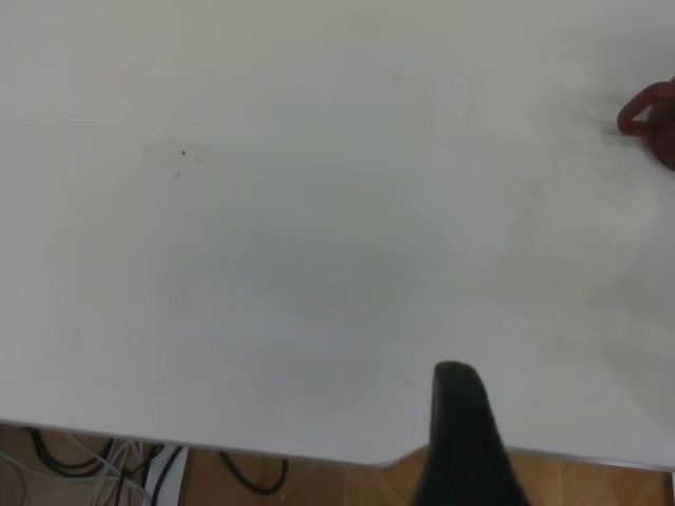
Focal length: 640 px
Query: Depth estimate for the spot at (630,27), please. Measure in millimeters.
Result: 662 millimeters.
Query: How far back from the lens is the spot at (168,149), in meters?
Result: 0.566 meters.
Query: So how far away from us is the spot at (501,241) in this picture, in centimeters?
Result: 54.6 centimeters.
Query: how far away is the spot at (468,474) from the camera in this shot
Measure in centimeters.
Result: 9.3 centimeters.
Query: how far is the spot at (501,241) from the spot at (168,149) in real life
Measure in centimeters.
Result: 29.8 centimeters.
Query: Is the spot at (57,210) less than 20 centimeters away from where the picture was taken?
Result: No.
